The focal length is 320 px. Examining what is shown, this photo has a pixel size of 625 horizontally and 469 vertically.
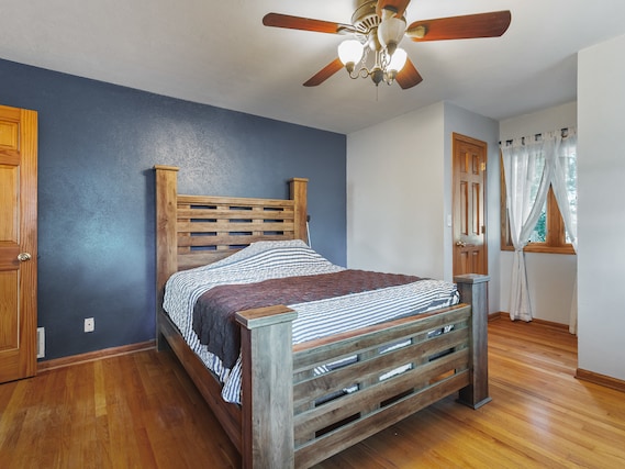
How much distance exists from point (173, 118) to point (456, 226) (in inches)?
121

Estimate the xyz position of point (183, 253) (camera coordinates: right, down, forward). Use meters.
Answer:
(-1.21, 0.18, 3.05)

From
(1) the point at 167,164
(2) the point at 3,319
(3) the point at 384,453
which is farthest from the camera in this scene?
(1) the point at 167,164

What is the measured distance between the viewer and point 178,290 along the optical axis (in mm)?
2453

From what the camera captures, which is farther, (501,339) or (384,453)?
(501,339)

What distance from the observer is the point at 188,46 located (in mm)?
2267

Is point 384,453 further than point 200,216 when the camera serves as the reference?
No

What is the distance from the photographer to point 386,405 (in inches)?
64.0

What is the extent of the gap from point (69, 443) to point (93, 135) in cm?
231

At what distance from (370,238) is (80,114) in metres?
3.20

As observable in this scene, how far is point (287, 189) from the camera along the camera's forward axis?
3.89 m

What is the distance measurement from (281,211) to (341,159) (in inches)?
49.8

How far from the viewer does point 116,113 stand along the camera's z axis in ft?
9.43

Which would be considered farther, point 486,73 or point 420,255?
point 420,255

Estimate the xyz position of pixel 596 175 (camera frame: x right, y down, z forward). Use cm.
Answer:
(205, -43, 228)

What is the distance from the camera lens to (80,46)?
7.43 feet

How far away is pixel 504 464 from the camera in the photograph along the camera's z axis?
1.48m

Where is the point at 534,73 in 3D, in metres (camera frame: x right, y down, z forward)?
(1.85, -1.34, 2.64)

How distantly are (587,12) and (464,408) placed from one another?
8.22ft

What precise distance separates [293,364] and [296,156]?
10.1 feet

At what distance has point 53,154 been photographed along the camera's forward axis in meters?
2.63

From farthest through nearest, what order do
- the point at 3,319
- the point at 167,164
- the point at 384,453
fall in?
the point at 167,164 → the point at 3,319 → the point at 384,453

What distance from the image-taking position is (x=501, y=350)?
2882 mm
